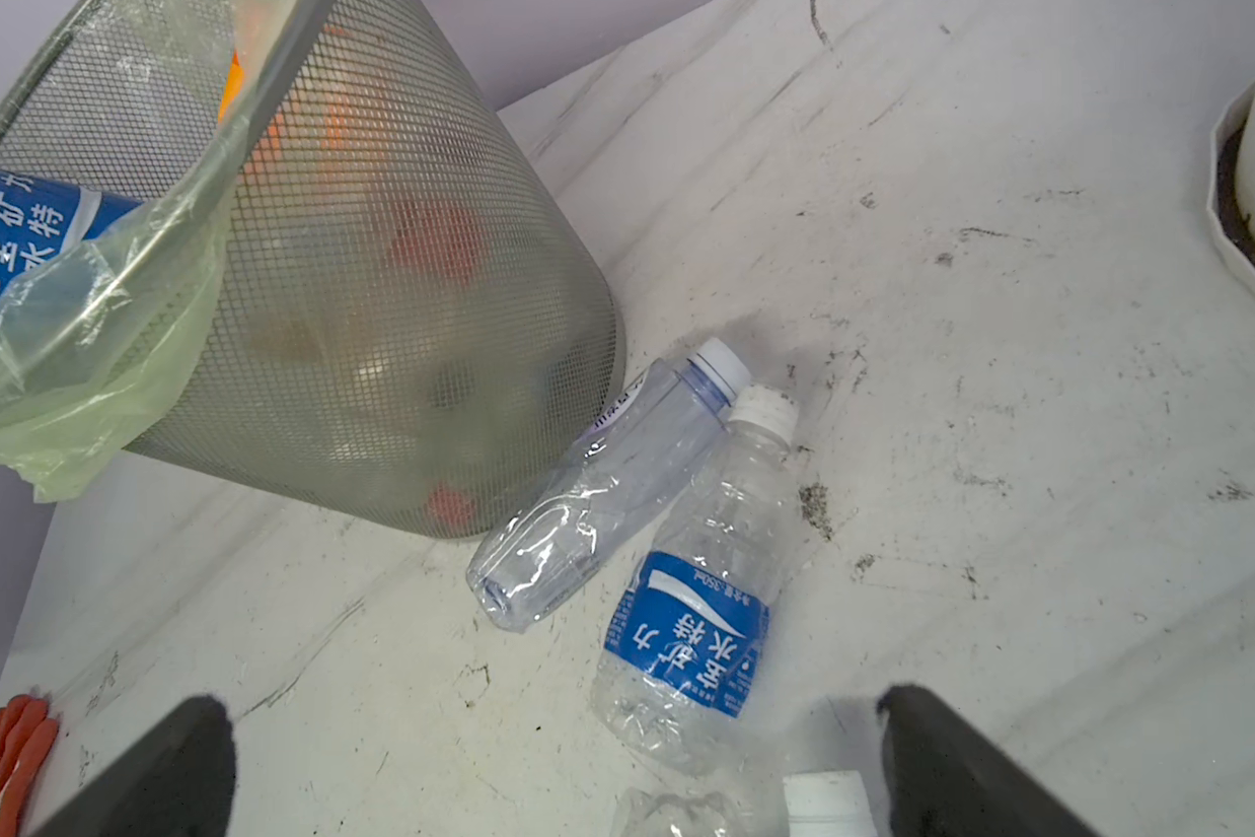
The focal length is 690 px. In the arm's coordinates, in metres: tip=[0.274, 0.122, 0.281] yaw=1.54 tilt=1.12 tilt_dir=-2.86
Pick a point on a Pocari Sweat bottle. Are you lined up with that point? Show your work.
Pocari Sweat bottle: pixel (690, 618)
Where the gripper would land if lowered straight down: (881, 770)
Offset right in the picture ≈ -0.055 m
Offset up in the picture ≈ 0.053 m
Picture right, in the arm's axes = (cos(yaw), sin(yaw)) = (cos(1.54), sin(1.54)) = (0.031, 1.000)
Picture up, in the arm's axes = (-sin(yaw), cos(yaw)) = (-1.000, 0.031)
Move = offset right × picture right + offset up × picture up = -0.055 × (0.031, 1.000) + 0.053 × (-1.000, 0.031) = (-0.055, -0.053) m
Target = tip + move = (0.274, 0.122) + (-0.055, -0.053) = (0.219, 0.069) m
Length of the move = √((-0.055)² + (-0.053)²) = 0.076 m
Lined up (within 0.02 m)? 0.076 ≥ 0.02, so no
